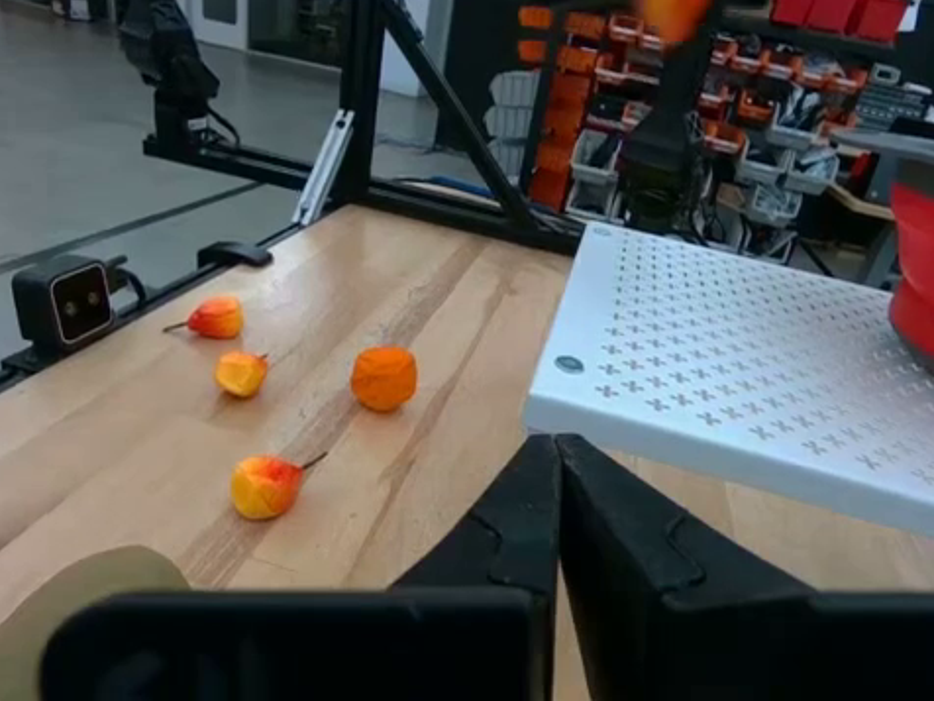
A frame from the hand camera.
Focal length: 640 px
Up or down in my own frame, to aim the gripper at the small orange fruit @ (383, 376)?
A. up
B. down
B
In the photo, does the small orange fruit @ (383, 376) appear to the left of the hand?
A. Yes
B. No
A
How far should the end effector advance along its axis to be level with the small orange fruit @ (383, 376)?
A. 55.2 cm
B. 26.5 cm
B
